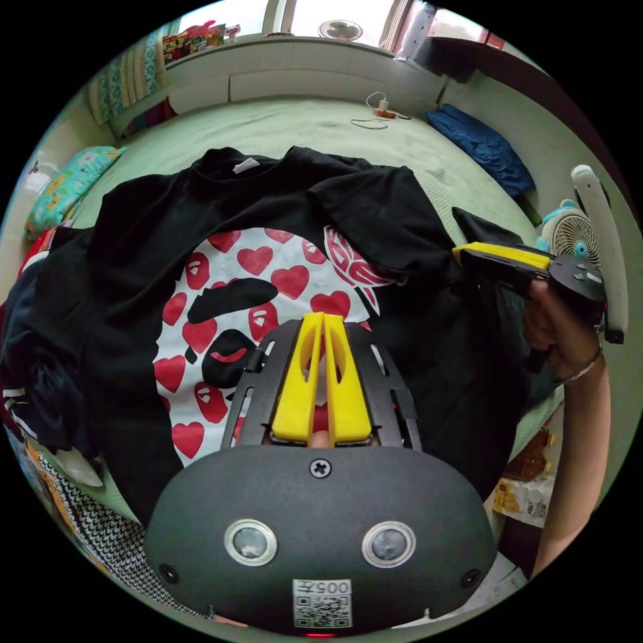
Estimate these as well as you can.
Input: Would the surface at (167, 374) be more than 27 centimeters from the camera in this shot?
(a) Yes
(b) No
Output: b
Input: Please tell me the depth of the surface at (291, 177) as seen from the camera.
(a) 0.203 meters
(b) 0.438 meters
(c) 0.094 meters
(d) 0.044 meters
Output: a
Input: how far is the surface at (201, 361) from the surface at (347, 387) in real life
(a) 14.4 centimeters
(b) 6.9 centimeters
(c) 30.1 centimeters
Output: a
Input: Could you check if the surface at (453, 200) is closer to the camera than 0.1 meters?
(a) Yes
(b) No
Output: b
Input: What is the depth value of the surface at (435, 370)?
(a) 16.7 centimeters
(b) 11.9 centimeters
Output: a
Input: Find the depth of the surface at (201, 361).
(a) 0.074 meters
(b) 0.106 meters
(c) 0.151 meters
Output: c
